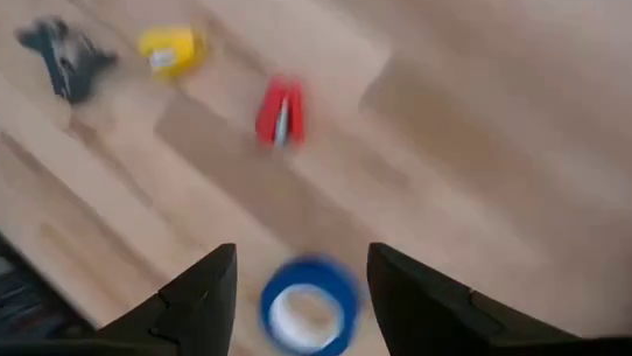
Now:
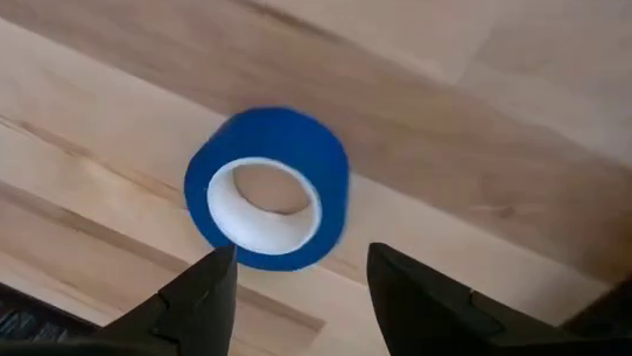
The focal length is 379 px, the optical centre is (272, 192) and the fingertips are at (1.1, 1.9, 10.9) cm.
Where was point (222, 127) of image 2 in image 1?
[284, 264]
